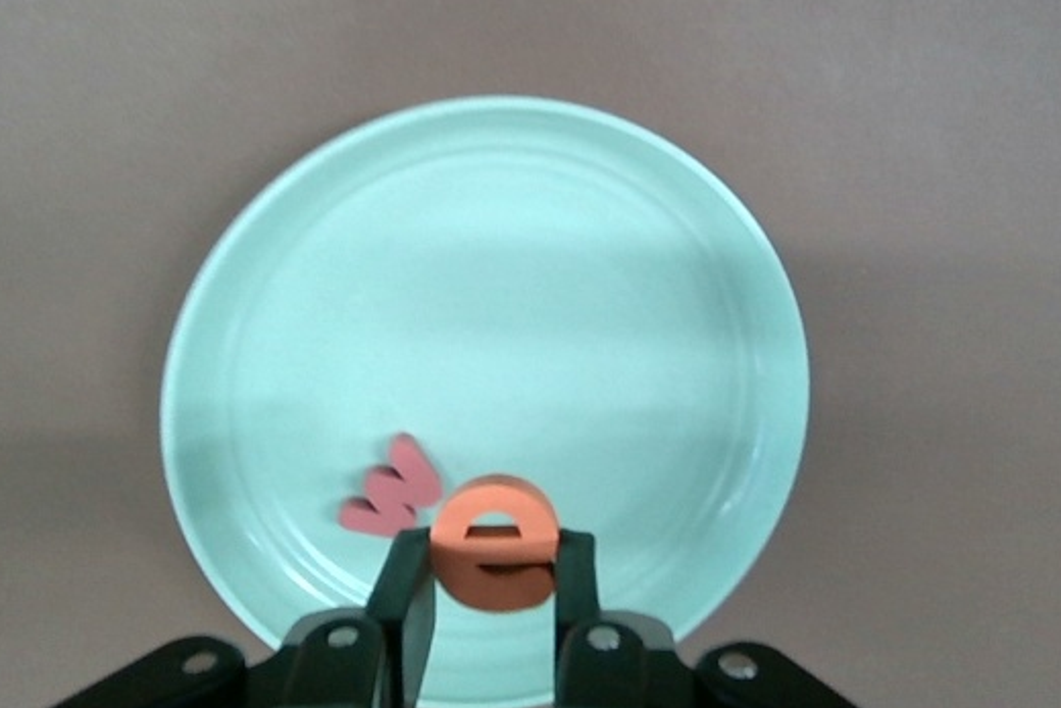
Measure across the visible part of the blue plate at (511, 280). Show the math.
Real size ≈ 19.3 cm
Opposite edges: (165, 373), (805, 363)
Apparent size = √((805 − 165)² + (373 − 363)²) = 640 px
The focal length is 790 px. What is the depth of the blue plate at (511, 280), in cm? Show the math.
Depth = focal length × real size ÷ apparent size = 790 × 19.3 ÷ 640 = 23.8 cm
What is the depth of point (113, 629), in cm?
25.9
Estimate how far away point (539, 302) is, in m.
0.258
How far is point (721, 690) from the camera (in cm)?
10.5
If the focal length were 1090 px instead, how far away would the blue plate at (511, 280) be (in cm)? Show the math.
Depth = focal length × real size ÷ apparent size = 1090 × 19.3 ÷ 640 = 32.9 cm
